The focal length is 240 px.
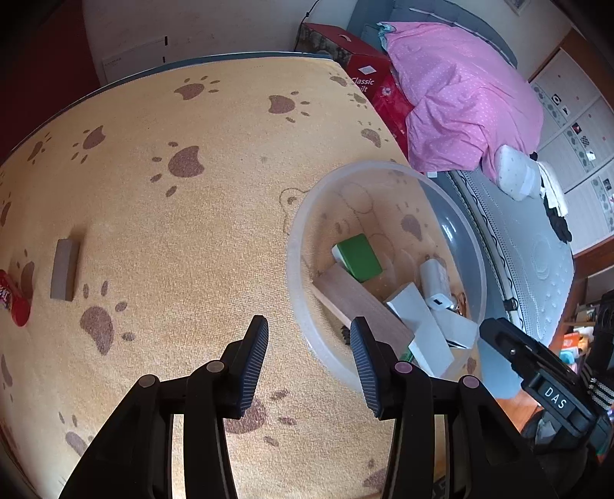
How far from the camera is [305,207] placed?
0.181 metres

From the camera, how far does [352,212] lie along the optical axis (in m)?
0.230

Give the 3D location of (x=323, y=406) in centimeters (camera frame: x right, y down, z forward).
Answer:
(1.4, 12.3, 17.3)

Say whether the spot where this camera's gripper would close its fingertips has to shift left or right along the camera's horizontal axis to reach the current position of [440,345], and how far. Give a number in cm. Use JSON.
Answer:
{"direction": "right", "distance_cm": 11.8}

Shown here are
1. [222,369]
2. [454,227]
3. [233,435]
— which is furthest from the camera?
[454,227]

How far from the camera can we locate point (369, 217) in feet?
0.767

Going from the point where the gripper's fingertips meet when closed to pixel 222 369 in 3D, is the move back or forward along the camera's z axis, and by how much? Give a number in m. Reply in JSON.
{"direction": "back", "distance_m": 0.055}

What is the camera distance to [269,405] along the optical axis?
164 mm

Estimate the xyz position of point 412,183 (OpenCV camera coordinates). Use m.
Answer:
(0.120, -0.088, 0.242)

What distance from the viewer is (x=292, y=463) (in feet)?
0.493

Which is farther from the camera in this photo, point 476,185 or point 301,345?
point 476,185

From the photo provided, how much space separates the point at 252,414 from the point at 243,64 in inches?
17.73

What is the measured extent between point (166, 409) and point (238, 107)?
29.8 centimetres

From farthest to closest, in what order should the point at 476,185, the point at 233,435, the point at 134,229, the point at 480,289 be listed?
1. the point at 476,185
2. the point at 480,289
3. the point at 134,229
4. the point at 233,435

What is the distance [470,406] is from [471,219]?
42.26 inches

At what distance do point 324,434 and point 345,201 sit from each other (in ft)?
0.730

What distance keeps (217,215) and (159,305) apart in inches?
3.64

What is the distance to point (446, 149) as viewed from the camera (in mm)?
821

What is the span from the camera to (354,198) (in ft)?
0.773

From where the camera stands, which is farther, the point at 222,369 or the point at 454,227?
the point at 454,227

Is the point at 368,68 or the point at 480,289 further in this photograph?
the point at 368,68

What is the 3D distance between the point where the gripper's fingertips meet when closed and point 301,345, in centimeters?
6.4

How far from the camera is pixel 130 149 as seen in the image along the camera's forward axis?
0.188 metres

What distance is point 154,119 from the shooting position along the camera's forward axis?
0.670 feet

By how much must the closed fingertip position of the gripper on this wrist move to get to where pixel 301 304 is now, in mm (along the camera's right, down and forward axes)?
(-4, -4, 30)

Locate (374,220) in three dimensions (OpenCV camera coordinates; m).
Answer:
(0.068, -0.041, 0.234)

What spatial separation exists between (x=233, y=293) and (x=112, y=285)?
11.6 cm
